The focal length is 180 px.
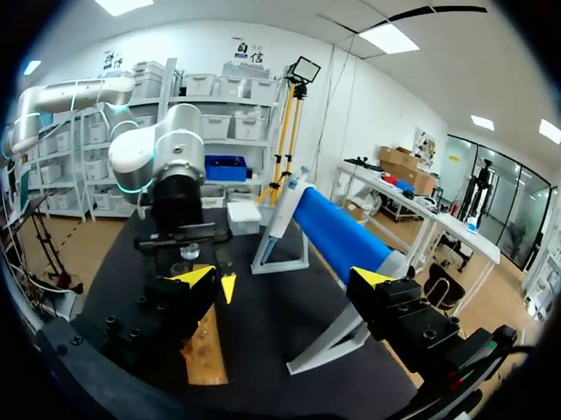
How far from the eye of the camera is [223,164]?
201.0 centimetres

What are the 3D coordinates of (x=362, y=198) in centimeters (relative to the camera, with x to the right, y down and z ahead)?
(140.1, -11.4, 311.8)

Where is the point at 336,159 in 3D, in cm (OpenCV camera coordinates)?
(81.8, -71.1, 279.0)

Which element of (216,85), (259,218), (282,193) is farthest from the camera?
(216,85)

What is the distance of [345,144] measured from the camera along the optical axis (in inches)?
107.48

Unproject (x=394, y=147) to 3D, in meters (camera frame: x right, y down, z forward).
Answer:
(2.198, -1.138, 3.085)

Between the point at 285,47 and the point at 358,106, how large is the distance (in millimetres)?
1471

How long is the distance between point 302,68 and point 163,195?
169.6 centimetres

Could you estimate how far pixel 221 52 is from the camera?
5.280 feet

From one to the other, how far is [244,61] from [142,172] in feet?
7.517

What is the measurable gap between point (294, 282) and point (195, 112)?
0.472 meters

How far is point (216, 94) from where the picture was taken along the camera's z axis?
157.0 cm

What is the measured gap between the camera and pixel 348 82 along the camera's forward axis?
2.281m

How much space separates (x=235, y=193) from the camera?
215.1cm

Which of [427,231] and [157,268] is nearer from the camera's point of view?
[157,268]

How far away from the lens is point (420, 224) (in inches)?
113.42

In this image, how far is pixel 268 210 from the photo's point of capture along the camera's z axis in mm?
764

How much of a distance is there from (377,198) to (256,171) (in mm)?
2050

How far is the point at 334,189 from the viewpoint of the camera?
108.00 inches

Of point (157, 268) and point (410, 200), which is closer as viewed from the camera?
point (157, 268)

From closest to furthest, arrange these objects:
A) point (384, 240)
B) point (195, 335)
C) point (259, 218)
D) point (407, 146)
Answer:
point (195, 335) → point (259, 218) → point (384, 240) → point (407, 146)

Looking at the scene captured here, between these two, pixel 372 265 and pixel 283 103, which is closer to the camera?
pixel 372 265

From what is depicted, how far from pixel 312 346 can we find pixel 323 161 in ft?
8.952
